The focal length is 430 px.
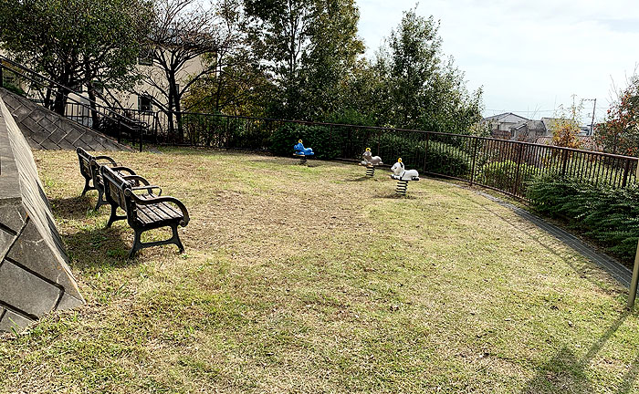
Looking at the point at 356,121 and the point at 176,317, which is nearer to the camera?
the point at 176,317

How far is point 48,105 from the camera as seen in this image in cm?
1355

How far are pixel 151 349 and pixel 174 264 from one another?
1526mm

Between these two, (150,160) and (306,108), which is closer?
(150,160)

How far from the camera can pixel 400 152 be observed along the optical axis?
43.4ft

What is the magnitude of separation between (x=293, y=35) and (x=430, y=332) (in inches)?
677

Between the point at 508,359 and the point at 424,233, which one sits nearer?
the point at 508,359

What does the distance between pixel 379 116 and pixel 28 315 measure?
1584cm

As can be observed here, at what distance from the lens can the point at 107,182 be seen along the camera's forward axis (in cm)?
483

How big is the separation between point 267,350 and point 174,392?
0.69 m

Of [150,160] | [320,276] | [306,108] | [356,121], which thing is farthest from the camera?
[306,108]

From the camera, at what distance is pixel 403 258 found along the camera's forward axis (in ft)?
16.6

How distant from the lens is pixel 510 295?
4227mm

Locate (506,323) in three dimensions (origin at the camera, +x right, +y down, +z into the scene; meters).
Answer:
(1.57, 1.06, 3.62)

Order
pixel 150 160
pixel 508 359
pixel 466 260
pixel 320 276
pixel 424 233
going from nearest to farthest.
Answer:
pixel 508 359, pixel 320 276, pixel 466 260, pixel 424 233, pixel 150 160

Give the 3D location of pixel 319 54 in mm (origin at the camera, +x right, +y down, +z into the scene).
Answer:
(19, -5880, 17750)

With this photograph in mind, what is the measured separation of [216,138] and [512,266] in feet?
39.2

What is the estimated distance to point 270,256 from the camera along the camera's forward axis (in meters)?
4.83

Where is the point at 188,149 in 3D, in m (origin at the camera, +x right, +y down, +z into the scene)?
(-4.30, -1.57, 14.15)

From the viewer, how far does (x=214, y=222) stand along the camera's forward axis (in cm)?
593

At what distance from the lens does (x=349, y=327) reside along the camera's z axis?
3.39 meters

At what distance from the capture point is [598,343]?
11.1 feet

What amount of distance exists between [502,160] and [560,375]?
7961 mm
